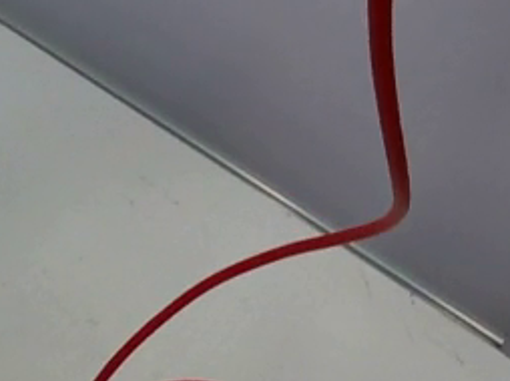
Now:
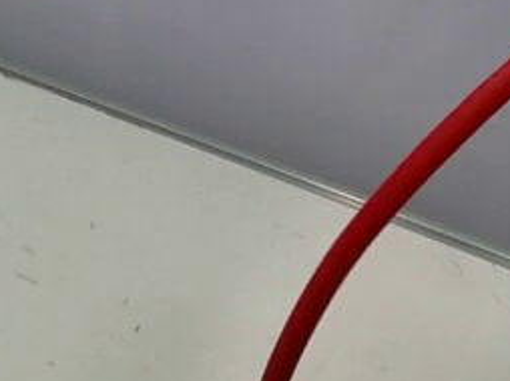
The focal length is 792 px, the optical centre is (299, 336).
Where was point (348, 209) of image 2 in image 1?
[251, 190]
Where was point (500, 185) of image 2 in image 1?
[434, 205]
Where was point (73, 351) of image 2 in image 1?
out of view
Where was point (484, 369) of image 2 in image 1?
out of view
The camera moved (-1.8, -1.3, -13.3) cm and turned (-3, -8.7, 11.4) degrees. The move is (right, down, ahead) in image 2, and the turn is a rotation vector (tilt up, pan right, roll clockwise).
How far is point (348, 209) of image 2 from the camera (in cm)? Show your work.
Same point in image 1: (251, 190)
Lens distortion: small
Without the rotation = (251, 190) rotated by (3, 8.7, -11.4) degrees = (338, 147)
Shift in y = 147 − 209 = -62 px
Pixels from centre = 147 − 336 = -189 px
Depth = (focal length × move down − pixels from centre × move ahead) ÷ shift = (792 × (-1.3) − (-189) × (-13.3)) ÷ (-62) = (-1029.6 − 2513.7) ÷ (-62) = -3543.3 ÷ (-62) = 57.2 cm
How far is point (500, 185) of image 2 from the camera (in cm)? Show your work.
Same point in image 1: (434, 205)
Lens distortion: small
Without the rotation = (434, 205) rotated by (3, 8.7, -11.4) degrees = (529, 119)
Shift in y = 119 − 185 = -66 px
Pixels from centre = 119 − 336 = -217 px
Depth = (focal length × move down − pixels from centre × move ahead) ÷ shift = (792 × (-1.3) − (-217) × (-13.3)) ÷ (-66) = (-1029.6 − 2886.1) ÷ (-66) = -3915.7 ÷ (-66) = 59.3 cm
